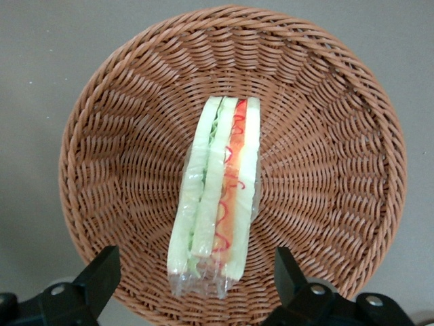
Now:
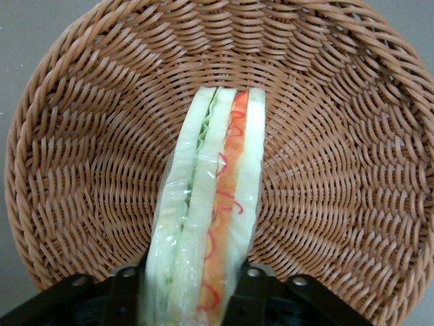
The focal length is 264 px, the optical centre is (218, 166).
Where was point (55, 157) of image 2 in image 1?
[96, 152]
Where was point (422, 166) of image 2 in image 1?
[381, 157]
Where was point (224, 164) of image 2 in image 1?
[230, 154]
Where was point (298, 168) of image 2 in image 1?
[287, 160]
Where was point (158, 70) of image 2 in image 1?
[176, 83]
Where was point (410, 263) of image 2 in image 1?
[374, 233]
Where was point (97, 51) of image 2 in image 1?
[132, 70]
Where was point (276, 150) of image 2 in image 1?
[269, 146]
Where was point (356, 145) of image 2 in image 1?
[334, 142]
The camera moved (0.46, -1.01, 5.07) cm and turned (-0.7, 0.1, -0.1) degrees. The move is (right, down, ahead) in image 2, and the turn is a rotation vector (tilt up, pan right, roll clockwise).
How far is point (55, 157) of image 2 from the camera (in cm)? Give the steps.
Match in image 1: (96, 152)
Lens distortion: small
With the camera's turn undone = (96, 152) rotated by (0.7, -0.1, 0.1) degrees = (95, 149)
Disparity in x = 95 - 55 = 40 px
Pixels from centre = 95 - 218 = -123 px
Depth = (focal length × move right - pixels from centre × move ahead) / disparity = (264 × 0.46 - (-123) × 5.07) / 40 = (121.44 - (-623.61)) / 40 = 745.05 / 40 = 18.6 cm
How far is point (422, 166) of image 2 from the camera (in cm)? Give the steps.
Match in image 1: (381, 157)
Lens distortion: small
With the camera's turn undone = (381, 157) rotated by (0.7, -0.1, 0.1) degrees = (380, 154)
Disparity in x = 380 - 422 = -42 px
Pixels from centre = 380 - 218 = 162 px
Depth = (focal length × move right - pixels from centre × move ahead) / disparity = (264 × 0.46 - 162 × 5.07) / (-42) = (121.44 - 821.34) / (-42) = -699.9 / (-42) = 16.7 cm
